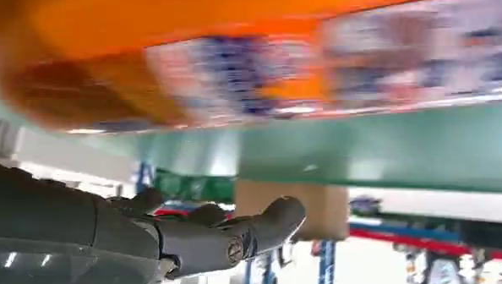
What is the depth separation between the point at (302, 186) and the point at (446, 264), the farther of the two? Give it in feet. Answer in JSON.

{"value_ft": 8.0}

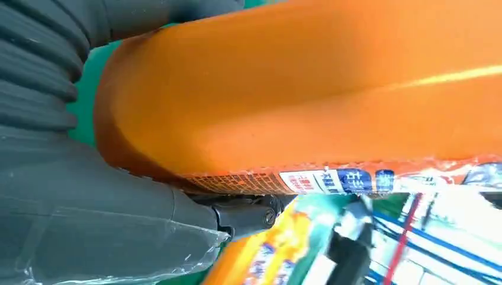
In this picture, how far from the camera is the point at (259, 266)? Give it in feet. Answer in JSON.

{"value_ft": 1.3}

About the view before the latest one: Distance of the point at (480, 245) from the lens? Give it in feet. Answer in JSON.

{"value_ft": 2.6}

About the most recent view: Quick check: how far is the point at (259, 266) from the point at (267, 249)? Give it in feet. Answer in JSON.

{"value_ft": 0.1}

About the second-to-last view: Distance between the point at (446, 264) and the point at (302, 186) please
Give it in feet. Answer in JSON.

{"value_ft": 9.8}

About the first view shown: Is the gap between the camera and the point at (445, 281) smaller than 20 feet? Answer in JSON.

{"value": true}

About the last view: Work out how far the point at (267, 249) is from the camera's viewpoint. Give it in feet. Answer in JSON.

{"value_ft": 1.3}

